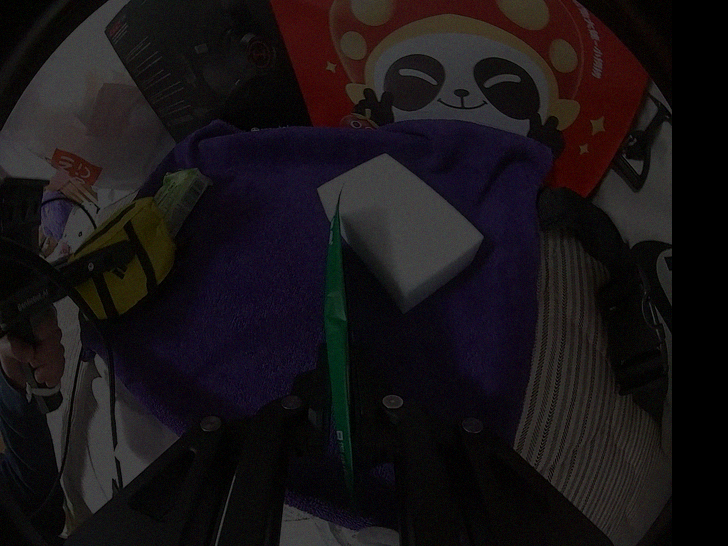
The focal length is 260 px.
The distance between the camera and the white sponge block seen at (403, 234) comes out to 0.11 metres.
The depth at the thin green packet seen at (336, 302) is 0.09 metres.
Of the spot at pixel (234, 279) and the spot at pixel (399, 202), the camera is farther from the spot at pixel (234, 279).
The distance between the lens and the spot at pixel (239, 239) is 0.17 metres.
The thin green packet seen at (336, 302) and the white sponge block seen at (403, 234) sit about 0.05 metres from each other.
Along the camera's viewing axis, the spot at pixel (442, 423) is 0.07 metres out.
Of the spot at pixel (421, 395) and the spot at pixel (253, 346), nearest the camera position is the spot at pixel (421, 395).
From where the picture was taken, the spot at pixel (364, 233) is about 0.12 metres away.
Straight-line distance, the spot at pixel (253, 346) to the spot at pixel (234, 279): 0.05 metres.
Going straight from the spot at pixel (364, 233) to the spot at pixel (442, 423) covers 0.09 metres.
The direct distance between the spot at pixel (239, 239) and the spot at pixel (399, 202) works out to 0.11 metres.
